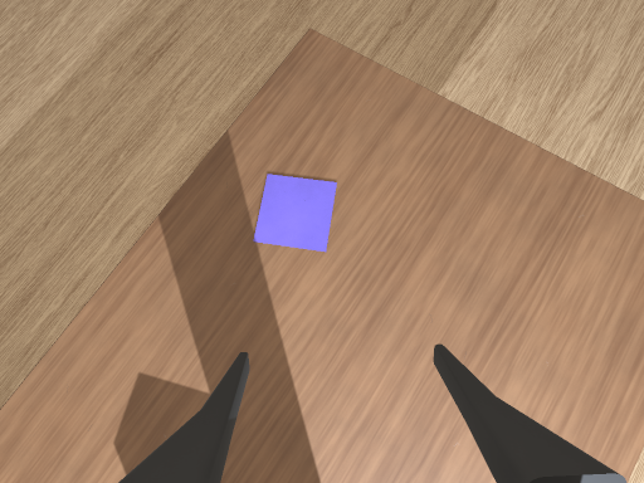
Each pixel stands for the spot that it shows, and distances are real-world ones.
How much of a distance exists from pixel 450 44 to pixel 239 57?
0.830 meters

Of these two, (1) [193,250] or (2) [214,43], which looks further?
(2) [214,43]

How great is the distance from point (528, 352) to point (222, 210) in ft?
1.118

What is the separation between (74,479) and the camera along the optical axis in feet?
1.074

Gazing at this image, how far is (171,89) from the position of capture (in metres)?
1.380

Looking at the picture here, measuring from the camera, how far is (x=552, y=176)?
37.4 cm

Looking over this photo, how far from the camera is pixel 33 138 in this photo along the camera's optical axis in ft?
4.462

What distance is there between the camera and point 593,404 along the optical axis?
0.319 metres

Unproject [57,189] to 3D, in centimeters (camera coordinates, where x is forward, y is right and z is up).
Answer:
(130.0, -98.1, 19.3)

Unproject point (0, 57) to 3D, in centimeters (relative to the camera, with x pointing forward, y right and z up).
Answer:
(146.9, -134.6, 77.2)

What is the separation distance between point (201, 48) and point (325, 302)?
144.6cm

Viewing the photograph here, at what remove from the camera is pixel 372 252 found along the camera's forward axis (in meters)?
0.365

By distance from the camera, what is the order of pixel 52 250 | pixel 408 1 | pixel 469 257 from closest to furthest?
pixel 469 257
pixel 52 250
pixel 408 1

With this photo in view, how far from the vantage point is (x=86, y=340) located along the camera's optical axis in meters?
0.359

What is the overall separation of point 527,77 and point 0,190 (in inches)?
79.15

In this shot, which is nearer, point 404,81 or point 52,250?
point 404,81

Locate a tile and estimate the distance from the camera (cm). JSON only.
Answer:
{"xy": [296, 213], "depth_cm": 37.8}

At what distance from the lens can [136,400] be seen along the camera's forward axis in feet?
1.122
